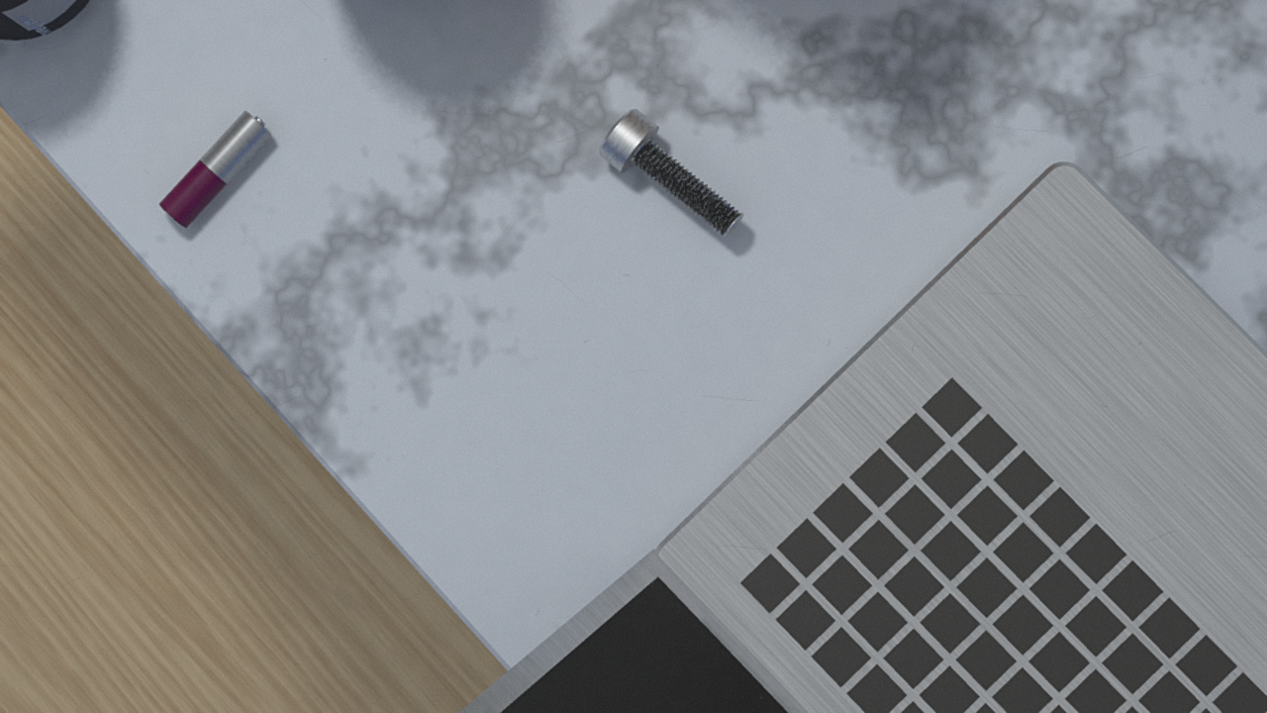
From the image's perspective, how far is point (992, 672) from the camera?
889 mm

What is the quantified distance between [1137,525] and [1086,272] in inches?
3.79

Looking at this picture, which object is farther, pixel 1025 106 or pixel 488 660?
pixel 488 660

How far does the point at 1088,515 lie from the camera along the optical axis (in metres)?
0.891

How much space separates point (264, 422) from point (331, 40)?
2.469 feet

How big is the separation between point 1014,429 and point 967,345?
0.036m

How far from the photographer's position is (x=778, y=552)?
2.951 feet

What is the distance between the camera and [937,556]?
35.19 inches

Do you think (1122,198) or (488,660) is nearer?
(1122,198)

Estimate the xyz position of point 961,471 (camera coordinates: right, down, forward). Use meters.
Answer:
(0.123, 0.043, 0.896)

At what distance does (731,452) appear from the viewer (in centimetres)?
91.6

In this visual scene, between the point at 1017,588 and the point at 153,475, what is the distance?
2.981 feet

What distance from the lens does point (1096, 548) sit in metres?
0.890

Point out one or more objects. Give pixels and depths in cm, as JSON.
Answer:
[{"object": "battery", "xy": [215, 168], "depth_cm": 92.6}]

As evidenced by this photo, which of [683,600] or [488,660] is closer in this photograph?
[683,600]

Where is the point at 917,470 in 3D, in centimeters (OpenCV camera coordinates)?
(10.6, 4.3, 89.7)

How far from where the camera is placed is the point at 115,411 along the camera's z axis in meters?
1.670

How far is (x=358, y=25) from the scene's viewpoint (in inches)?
37.06
